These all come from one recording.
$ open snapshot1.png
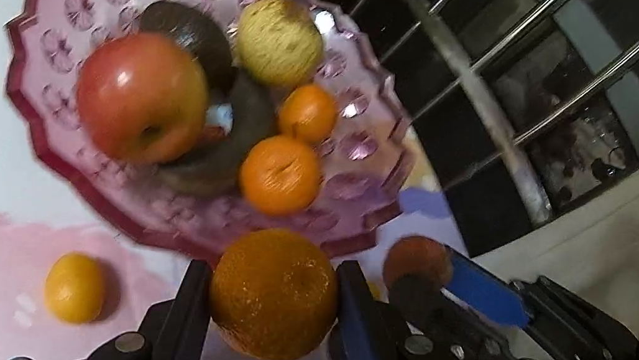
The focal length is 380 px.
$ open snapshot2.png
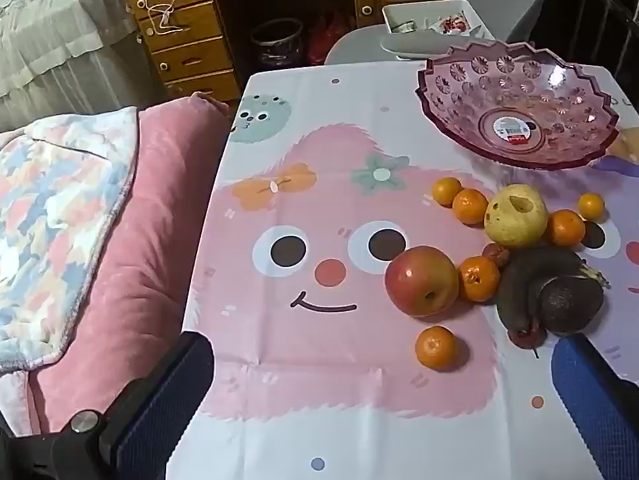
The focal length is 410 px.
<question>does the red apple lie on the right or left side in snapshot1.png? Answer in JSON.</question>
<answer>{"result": "left"}</answer>
